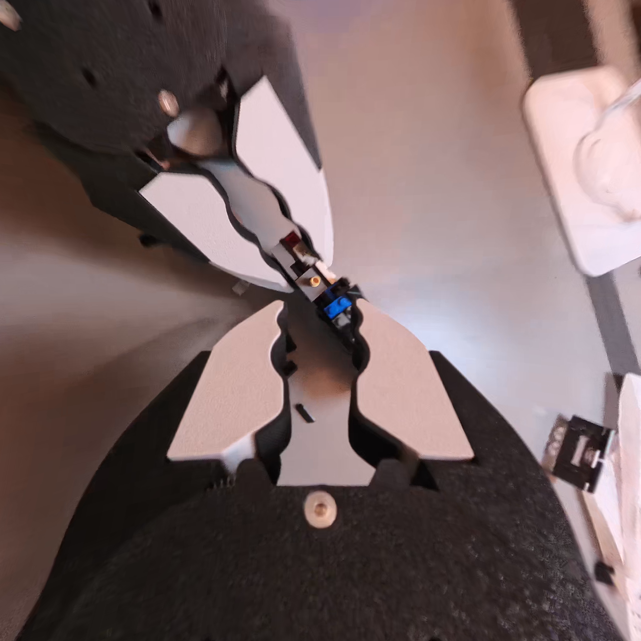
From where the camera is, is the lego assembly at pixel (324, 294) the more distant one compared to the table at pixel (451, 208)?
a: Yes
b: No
b: No
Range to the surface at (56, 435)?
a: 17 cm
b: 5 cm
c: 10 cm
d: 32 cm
a: 17 cm
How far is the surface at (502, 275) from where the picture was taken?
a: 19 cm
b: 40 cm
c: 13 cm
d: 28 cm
d: 28 cm
